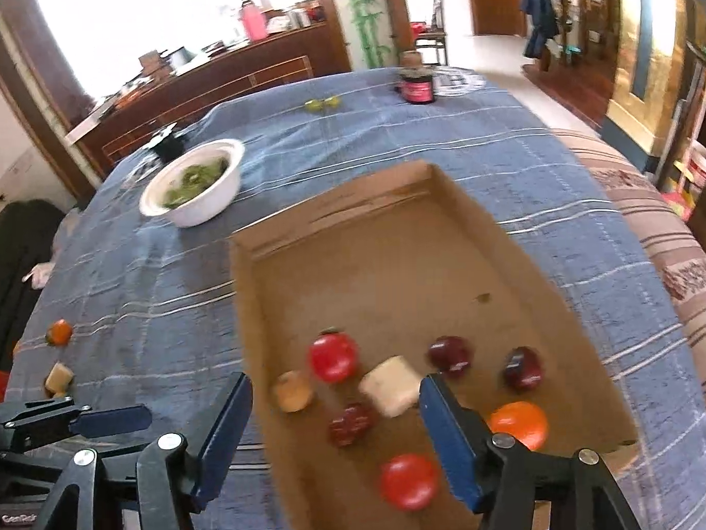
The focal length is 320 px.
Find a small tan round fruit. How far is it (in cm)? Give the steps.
Location: (292, 391)
Edges: (284, 374), (301, 409)
Size in pixels = sqrt((301 - 284)^2 + (409 - 374)^2) = 39 px
Actual size: about 2.6 cm
Distance from the camera = focal length * actual size / size in pixels = 320 * 2.6 / 39 = 21.3 cm
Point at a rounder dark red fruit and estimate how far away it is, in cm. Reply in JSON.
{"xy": [522, 370], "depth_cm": 17.2}
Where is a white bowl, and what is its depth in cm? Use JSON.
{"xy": [212, 202], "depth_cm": 34.3}
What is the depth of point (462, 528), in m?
0.144
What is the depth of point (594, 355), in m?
0.149
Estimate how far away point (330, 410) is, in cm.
20.9
